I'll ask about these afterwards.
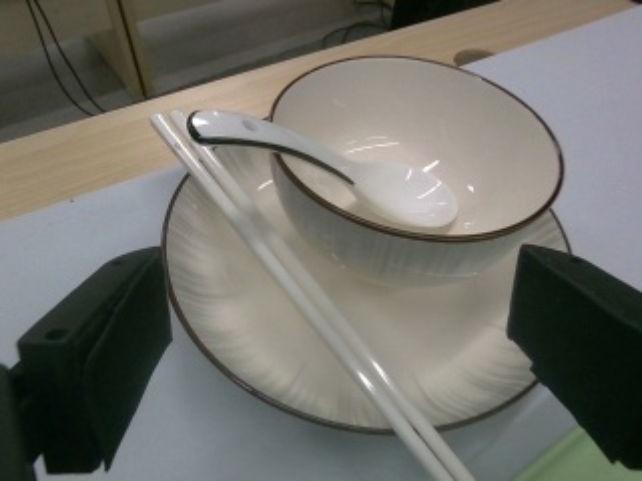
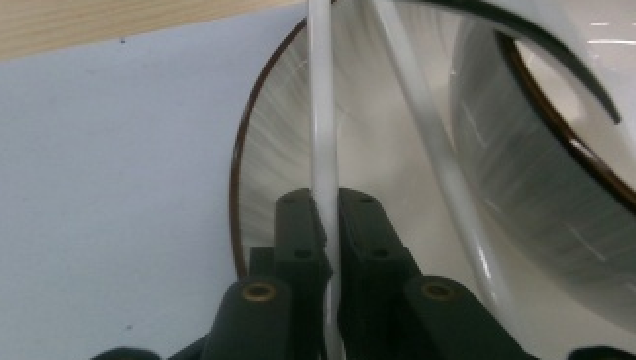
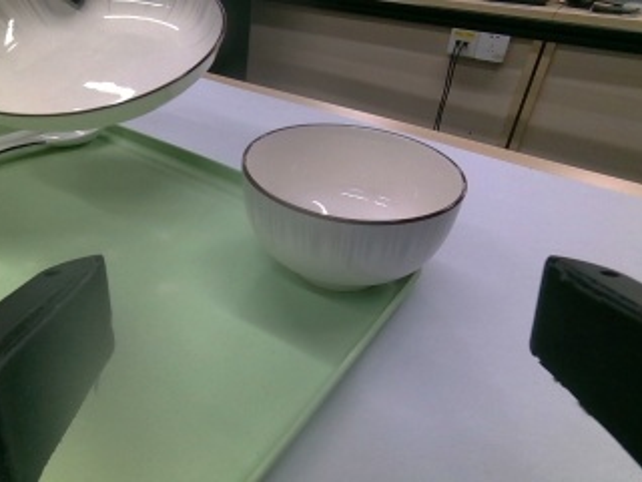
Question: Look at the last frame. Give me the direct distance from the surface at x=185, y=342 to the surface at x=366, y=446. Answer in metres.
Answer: 0.092 meters

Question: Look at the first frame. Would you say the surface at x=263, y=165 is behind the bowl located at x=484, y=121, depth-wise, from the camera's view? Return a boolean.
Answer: True

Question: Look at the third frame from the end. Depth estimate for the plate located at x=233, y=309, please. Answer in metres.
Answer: 0.193 meters

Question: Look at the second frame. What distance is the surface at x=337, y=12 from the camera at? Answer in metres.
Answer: 0.129 meters

